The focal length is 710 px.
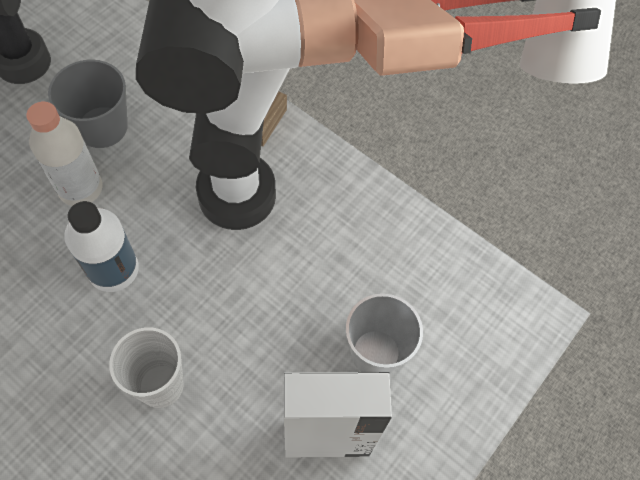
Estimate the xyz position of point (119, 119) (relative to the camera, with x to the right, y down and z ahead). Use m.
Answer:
(-0.242, -0.145, 0.860)

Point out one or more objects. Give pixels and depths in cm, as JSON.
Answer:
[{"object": "box", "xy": [335, 413], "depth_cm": 57.3}]

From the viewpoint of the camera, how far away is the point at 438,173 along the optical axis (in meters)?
1.95

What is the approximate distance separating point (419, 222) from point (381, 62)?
40.9 cm

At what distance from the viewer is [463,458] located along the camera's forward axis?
745mm

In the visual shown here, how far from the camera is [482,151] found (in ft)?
6.51

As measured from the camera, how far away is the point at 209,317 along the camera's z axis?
0.80 meters

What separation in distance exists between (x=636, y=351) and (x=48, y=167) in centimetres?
148.2

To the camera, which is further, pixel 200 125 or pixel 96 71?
pixel 96 71

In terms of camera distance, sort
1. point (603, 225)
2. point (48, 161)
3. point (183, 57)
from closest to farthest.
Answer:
1. point (183, 57)
2. point (48, 161)
3. point (603, 225)

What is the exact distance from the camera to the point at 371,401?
578mm

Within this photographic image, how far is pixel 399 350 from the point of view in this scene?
785 mm

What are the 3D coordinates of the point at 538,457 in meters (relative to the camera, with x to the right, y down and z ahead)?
(0.497, 0.495, 1.624)

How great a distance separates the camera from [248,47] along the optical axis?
1.604 feet

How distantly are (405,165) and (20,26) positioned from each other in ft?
4.05

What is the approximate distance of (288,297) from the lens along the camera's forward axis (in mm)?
817

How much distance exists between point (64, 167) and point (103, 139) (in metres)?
0.10
